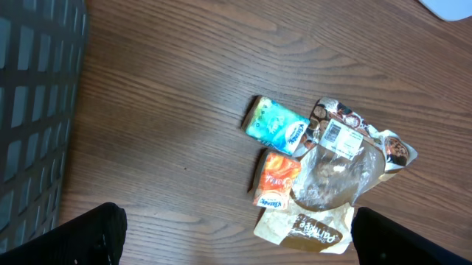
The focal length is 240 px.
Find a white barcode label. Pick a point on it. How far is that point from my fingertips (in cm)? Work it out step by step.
Where the fingertips would meet: at (234, 217), depth ~ 9.5 cm
White barcode label: at (341, 140), depth ~ 32.4 cm
Forward = object depth - fingertip depth = 32.4 - 9.5 = 22.9 cm
Right of the fingertips ~ 14.3 cm
Down from the fingertips ~ -2.4 cm
Total distance = sqrt(forward**2 + right**2 + down**2) = sqrt(22.9**2 + 14.3**2 + (-2.4)**2) = 27.1 cm
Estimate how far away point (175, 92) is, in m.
0.303
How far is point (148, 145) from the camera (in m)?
0.309
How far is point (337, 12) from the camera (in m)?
0.322
